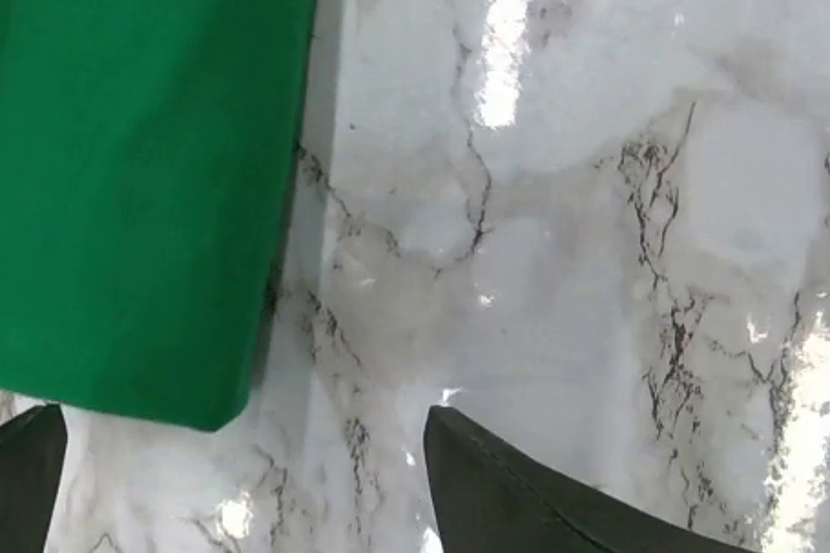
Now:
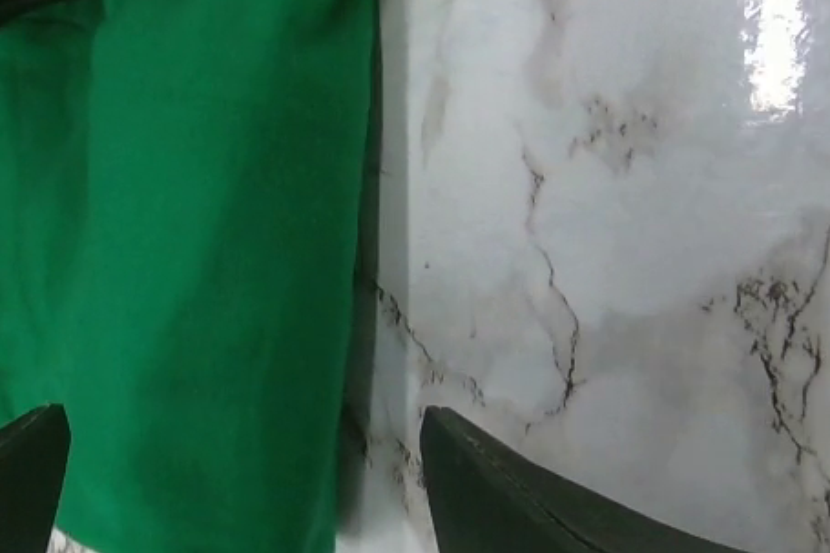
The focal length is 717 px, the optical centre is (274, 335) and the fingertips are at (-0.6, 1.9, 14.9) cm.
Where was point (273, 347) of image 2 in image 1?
[235, 177]
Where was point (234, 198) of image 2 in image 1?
[216, 22]
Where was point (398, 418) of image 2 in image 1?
[311, 271]
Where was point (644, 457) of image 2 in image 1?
[537, 291]
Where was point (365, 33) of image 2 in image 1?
out of view
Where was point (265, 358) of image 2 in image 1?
[228, 187]
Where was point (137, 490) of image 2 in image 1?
[73, 316]
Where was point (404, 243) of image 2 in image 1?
[331, 106]
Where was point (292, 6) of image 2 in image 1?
out of view
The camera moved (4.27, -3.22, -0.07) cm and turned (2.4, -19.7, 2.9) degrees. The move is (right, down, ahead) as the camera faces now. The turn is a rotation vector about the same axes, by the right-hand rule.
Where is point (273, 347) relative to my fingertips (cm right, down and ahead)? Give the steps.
Match in image 1: (235, 177)
Lens distortion: small
Without the rotation = (235, 177) rotated by (-2.4, 19.7, -2.9) degrees = (479, 199)
Shift in x = 479 - 273 = 206 px
Pixels from centre = 479 - 274 = 205 px
Depth = (focal length × move right - pixels from centre × move ahead) / shift = (717 × 4.27 - 205 × (-0.07)) / 206 = (3061.59 - (-14.35)) / 206 = 3075.94 / 206 = 14.9 cm
Right of the camera = (x - centre x) × depth / focal length = (273 - 274) × 14.9 / 717 = 0.0 cm
Down from the camera = (y - centre y) × depth / focal length = (347 - 335) × 14.9 / 717 = 0.2 cm
From the fingertips = (right, down, depth) - fingertips = (0.0, 0.2, 14.9) - (-0.6, 1.9, 14.9) = (0.6, -1.7, 0.0) cm
Between the fingers? maybe
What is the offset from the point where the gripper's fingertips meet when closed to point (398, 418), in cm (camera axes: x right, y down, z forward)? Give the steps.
Match in image 1: (311, 271)
Lens distortion: small
Without the rotation = (311, 271) rotated by (-2.4, 19.7, -2.9) degrees = (570, 289)
Shift in x = 570 - 398 = 172 px
Pixels from centre = 570 - 274 = 296 px
Depth = (focal length × move right - pixels from centre × move ahead) / shift = (717 × 4.27 - 296 × (-0.07)) / 172 = (3061.59 - (-20.72)) / 172 = 3082.31 / 172 = 17.9 cm
Right of the camera = (x - centre x) × depth / focal length = (398 - 274) × 17.9 / 717 = 3.1 cm
Down from the camera = (y - centre y) × depth / focal length = (418 - 335) × 17.9 / 717 = 2.1 cm
From the fingertips = (right, down, depth) - fingertips = (3.1, 2.1, 17.9) - (-0.6, 1.9, 14.9) = (3.7, 0.2, 3.0) cm
Between the fingers? no
